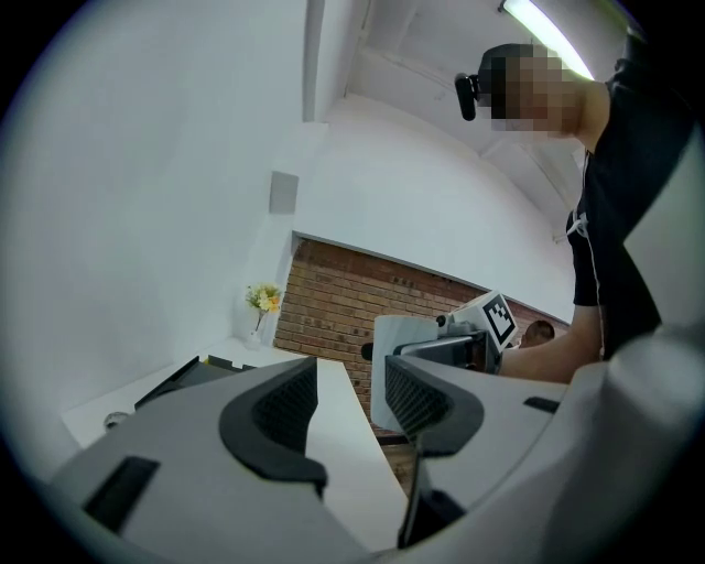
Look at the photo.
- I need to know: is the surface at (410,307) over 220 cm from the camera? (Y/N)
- N.
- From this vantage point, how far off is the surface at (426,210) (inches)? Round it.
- Around 41 in.
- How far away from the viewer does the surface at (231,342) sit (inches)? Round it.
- Around 25 in.
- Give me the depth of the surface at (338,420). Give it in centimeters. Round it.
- Around 35 cm.
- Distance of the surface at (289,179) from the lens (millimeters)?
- Around 680 mm.
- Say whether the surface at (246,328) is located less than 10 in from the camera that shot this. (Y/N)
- N.
